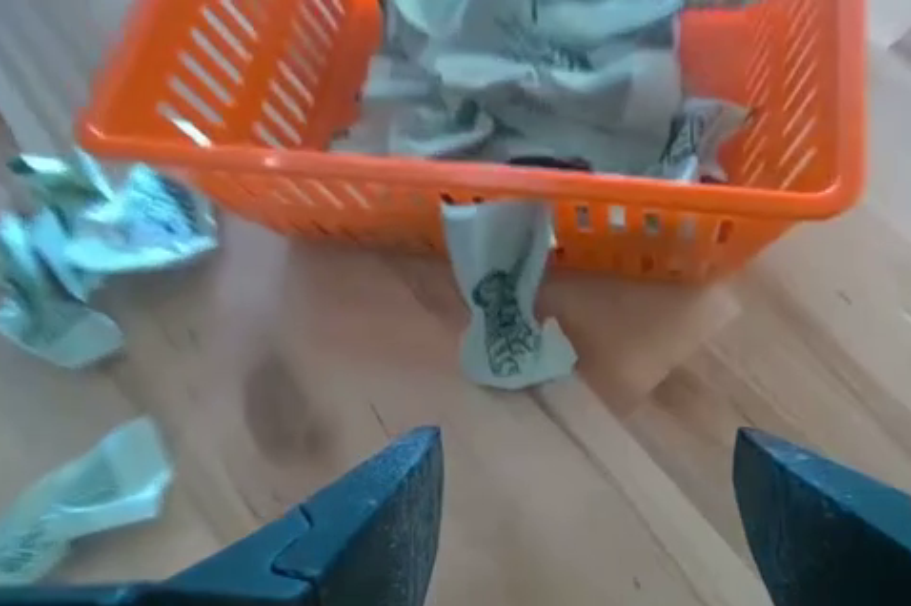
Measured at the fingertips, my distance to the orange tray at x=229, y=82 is 0.14 meters.
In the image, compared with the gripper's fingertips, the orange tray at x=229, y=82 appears higher.
